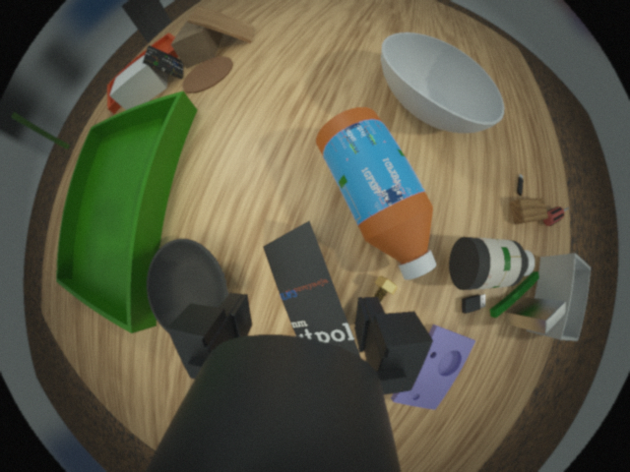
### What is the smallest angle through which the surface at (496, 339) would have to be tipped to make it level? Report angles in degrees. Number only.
0

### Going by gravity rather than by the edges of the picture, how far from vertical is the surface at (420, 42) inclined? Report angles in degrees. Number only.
11

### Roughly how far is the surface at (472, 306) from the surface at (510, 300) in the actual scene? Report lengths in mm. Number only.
67

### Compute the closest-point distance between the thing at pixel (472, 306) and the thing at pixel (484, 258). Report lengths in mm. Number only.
13

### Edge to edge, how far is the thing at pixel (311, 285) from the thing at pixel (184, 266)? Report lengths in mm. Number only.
43

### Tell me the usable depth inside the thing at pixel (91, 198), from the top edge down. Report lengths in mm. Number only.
36

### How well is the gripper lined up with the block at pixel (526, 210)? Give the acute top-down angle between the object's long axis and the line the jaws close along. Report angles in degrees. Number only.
7

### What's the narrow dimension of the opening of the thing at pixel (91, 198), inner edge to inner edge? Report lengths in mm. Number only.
243

